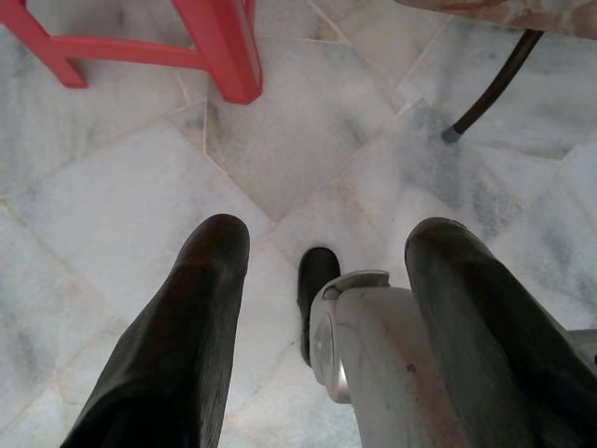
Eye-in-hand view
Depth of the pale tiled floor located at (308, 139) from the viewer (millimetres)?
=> around 646 millimetres
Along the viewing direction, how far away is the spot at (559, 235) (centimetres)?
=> around 66 centimetres
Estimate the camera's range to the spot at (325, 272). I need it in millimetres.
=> around 606 millimetres
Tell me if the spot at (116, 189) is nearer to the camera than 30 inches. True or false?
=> true
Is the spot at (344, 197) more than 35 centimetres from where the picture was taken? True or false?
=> true
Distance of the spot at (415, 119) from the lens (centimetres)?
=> around 65 centimetres
